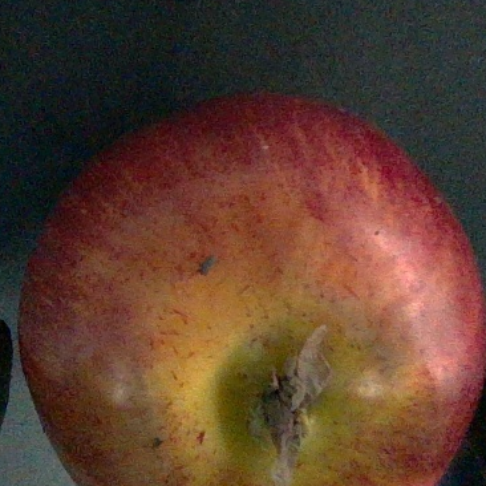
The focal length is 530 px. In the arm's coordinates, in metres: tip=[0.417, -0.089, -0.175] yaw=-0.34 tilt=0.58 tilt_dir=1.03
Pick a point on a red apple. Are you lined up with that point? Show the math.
Red apple: at (251, 300)
Spot straight below the gripper: (226, 343)
Error right in the image ≈ -0.005 m (as if seen from straight overhead; perspective puts the point's pixel right of the landing spot)
Error up in the image ≈ 0.012 m
Image right, in the arm's axes = (cos(yaw), sin(yaw)) = (cos(-0.34), sin(-0.34)) = (0.943, -0.333)
Image up, in the arm's axes = (-sin(yaw), cos(yaw)) = (0.333, 0.943)
Move = error right × image right + error up × image up = -0.005 × (0.943, -0.333) + 0.012 × (0.333, 0.943) = (-0.001, 0.013) m
Target = tip + move = (0.417, -0.089) + (-0.001, 0.013) = (0.416, -0.076) m
Length of the move = √((-0.001)² + 0.013²) = 0.013 m
Lined up (within 0.02 m)? 0.013 < 0.02, so yes
